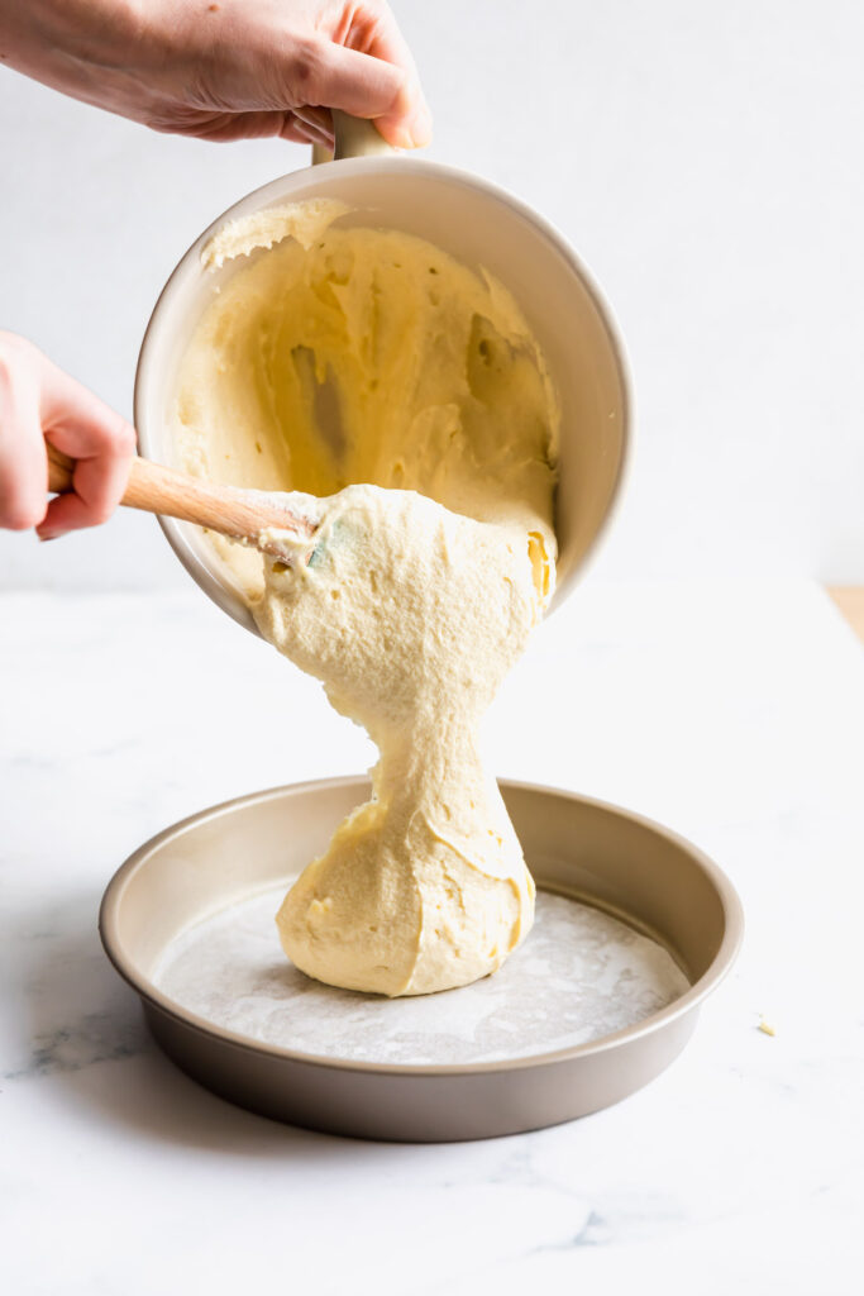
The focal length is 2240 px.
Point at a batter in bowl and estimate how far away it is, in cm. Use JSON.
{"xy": [388, 563], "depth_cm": 84.4}
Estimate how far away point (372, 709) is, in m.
0.865
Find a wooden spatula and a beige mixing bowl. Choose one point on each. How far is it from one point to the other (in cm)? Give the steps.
Wooden spatula: at (197, 501), depth ≈ 78.7 cm
Beige mixing bowl: at (466, 238), depth ≈ 87.9 cm
Difference in the image plane ≈ 14.5 cm
Depth difference = 87.9 - 78.7 = 9.2 cm
Distance = √(difference in the image plane² + depth difference²) = √(14.5² + 9.2²) = 17.2 cm
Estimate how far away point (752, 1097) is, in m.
0.819
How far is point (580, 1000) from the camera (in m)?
0.878
